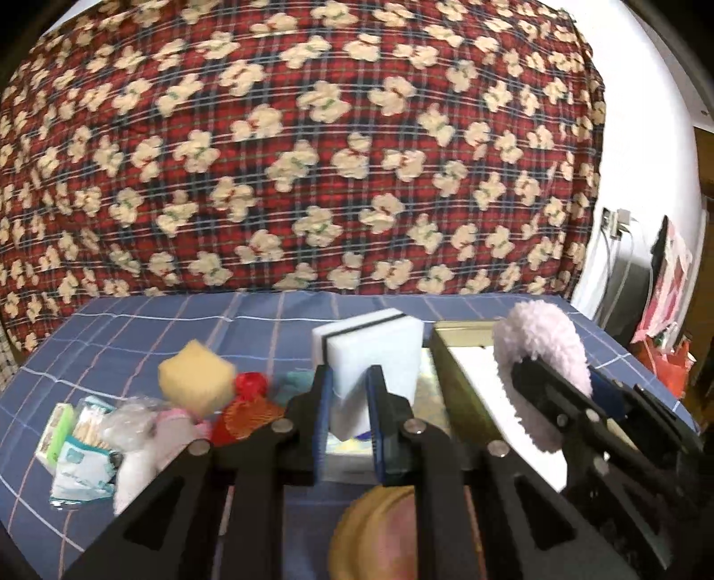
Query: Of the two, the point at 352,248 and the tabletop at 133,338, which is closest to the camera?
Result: the tabletop at 133,338
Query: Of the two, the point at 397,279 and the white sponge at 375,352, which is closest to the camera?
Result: the white sponge at 375,352
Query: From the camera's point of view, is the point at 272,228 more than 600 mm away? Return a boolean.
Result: false
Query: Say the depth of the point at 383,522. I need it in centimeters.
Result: 11.2 cm
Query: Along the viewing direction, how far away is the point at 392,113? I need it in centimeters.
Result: 35.3 cm
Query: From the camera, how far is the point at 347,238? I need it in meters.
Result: 0.453 m
